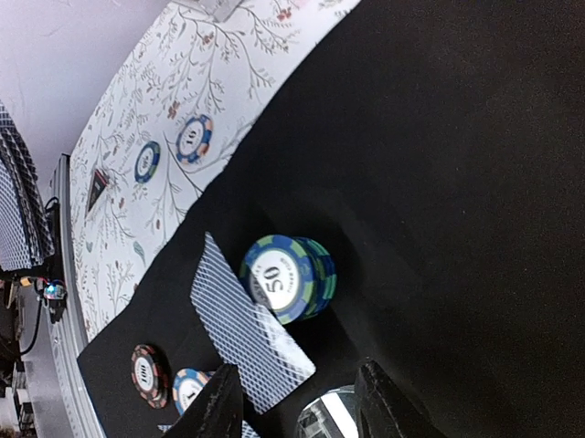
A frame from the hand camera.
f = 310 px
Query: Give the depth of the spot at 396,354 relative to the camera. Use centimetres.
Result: about 11.4 cm
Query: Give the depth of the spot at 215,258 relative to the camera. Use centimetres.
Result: about 15.1 cm
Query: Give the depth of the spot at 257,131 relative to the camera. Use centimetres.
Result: about 17.9 cm
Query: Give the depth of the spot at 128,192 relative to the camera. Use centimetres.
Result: about 26.7 cm
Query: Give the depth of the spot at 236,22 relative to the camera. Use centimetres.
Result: about 23.0 cm
